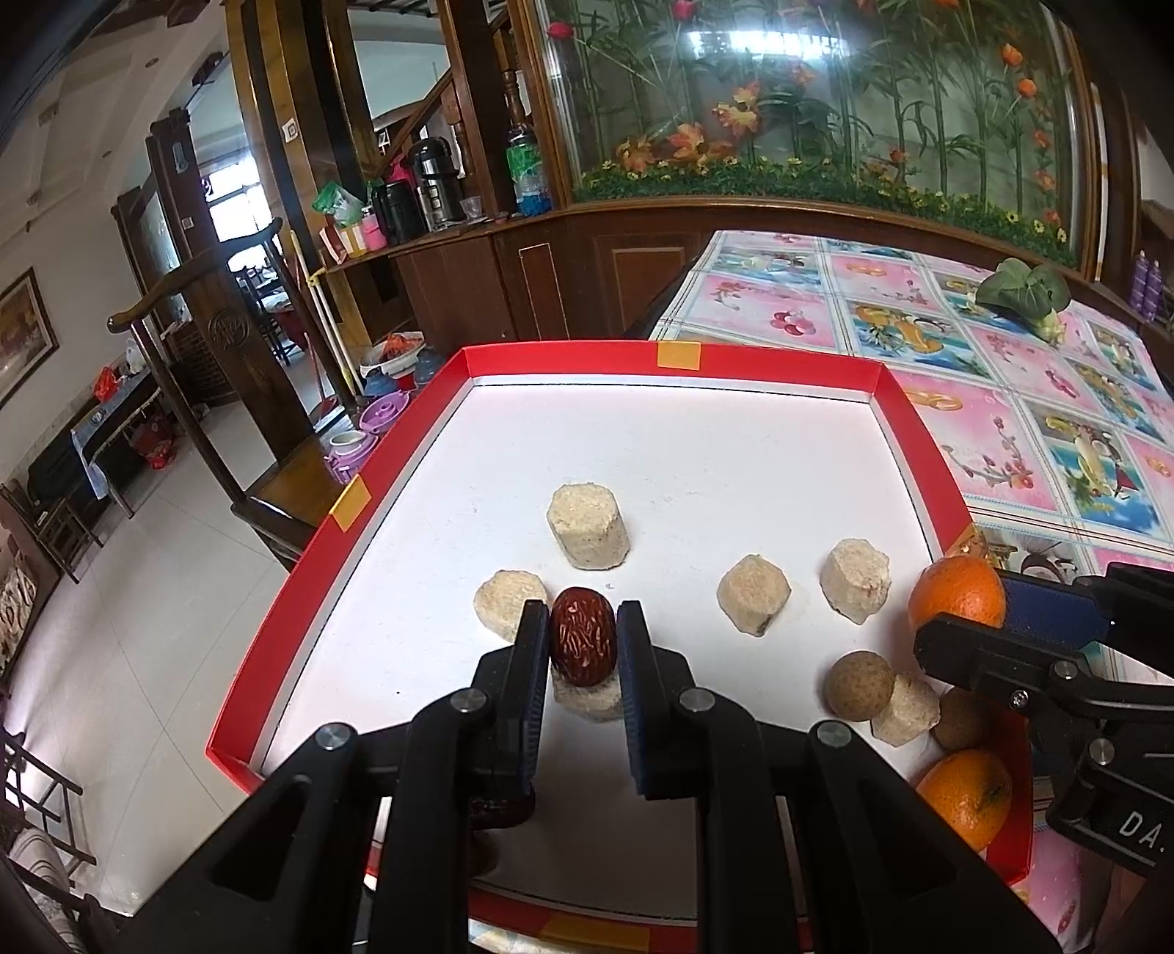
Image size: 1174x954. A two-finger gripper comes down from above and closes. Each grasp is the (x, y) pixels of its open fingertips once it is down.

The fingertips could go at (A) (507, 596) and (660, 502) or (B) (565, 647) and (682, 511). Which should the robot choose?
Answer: A

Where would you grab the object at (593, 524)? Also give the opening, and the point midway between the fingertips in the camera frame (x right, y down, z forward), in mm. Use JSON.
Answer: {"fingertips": [[501, 553], [681, 536]], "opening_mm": 69, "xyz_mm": [3, 19, 171]}

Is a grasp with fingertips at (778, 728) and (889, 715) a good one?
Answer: No

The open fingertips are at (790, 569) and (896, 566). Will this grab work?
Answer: Yes

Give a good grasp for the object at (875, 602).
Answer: [[799, 555], [904, 621]]

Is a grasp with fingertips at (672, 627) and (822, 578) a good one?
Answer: No

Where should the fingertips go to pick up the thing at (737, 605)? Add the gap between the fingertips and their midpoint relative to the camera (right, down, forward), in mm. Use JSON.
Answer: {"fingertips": [[708, 637], [790, 569]], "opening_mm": 43, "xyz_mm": [60, 37, 148]}

